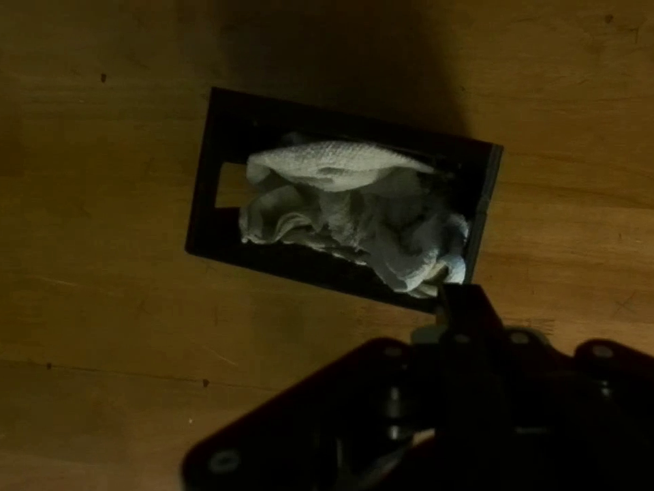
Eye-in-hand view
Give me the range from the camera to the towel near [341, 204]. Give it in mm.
246 millimetres.
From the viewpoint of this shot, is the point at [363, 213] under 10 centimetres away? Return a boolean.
False
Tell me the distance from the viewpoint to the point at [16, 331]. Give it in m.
0.431 metres.
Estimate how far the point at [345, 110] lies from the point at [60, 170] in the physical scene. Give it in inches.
9.0 inches.
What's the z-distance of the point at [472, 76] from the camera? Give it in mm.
332 millimetres.
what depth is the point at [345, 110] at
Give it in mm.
354 millimetres.
